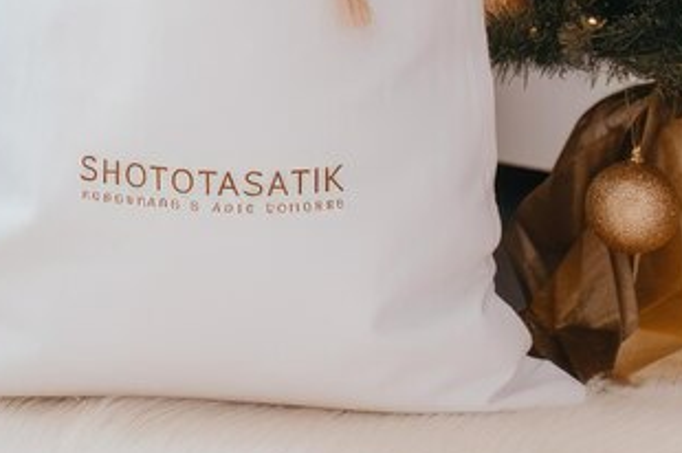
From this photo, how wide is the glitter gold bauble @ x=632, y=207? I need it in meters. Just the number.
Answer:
0.06
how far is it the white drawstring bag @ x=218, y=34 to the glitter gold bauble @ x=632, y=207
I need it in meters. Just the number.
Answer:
0.32
